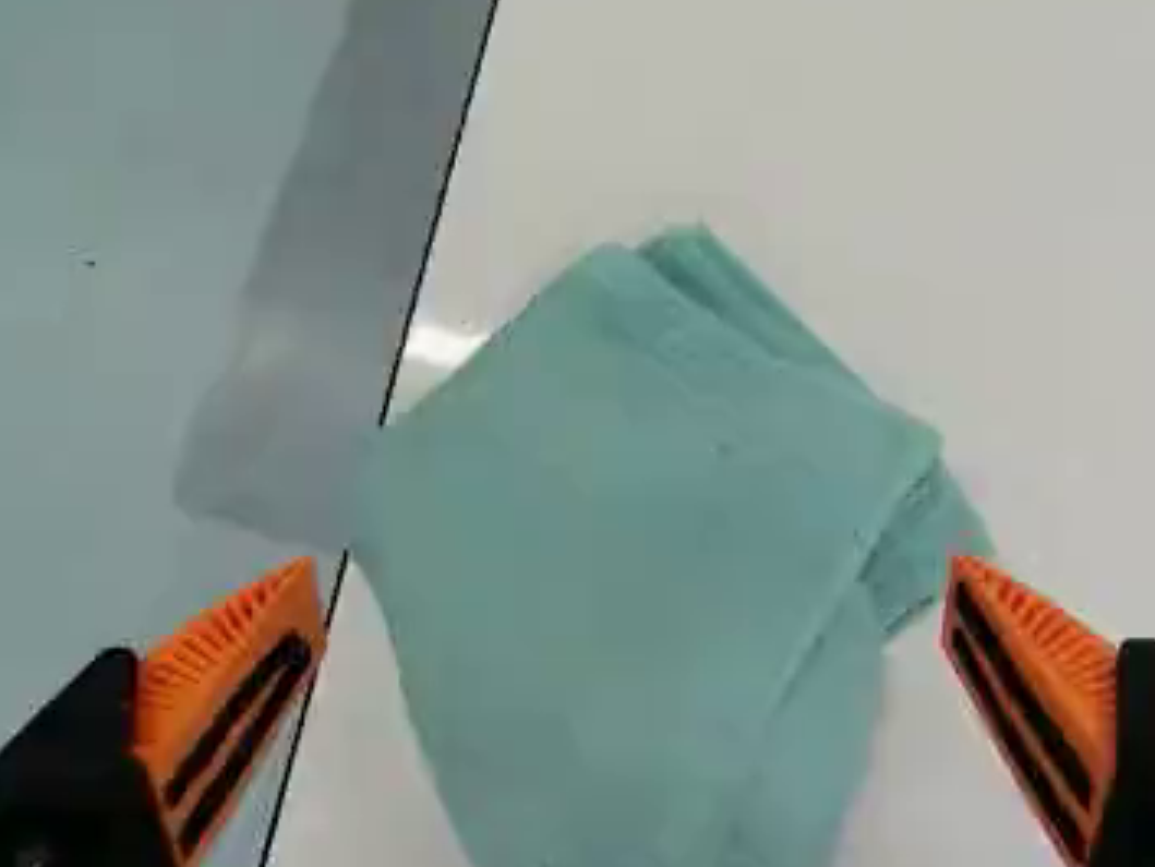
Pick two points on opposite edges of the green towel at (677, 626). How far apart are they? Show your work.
True size ≈ 17.9 cm
Edge pixels: (455, 378), (842, 809)
Size in the image = √((842 - 455)² + (809 - 378)²) = 579 px
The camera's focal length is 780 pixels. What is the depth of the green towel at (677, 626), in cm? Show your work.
Distance = focal length × true size / size in the image = 780 × 17.9 / 579 = 24.1 cm
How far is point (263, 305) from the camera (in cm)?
114.8
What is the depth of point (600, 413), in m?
0.256
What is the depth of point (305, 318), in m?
1.137
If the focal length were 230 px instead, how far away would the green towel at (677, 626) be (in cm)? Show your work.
Distance = focal length × true size / size in the image = 230 × 17.9 / 579 = 7.1 cm
